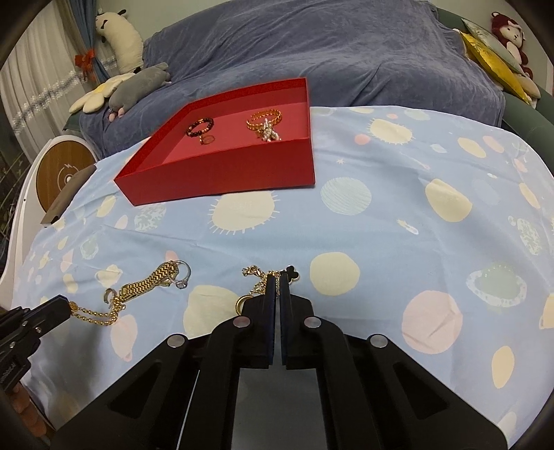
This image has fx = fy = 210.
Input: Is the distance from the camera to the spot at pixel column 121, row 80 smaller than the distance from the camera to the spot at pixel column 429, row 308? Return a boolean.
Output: False
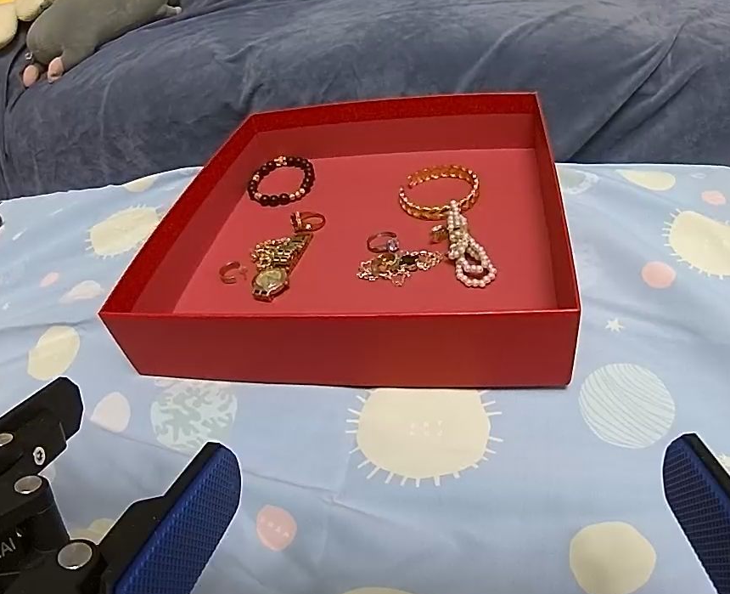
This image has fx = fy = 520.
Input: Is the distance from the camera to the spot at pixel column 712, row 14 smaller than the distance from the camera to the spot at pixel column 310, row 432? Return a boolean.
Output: False
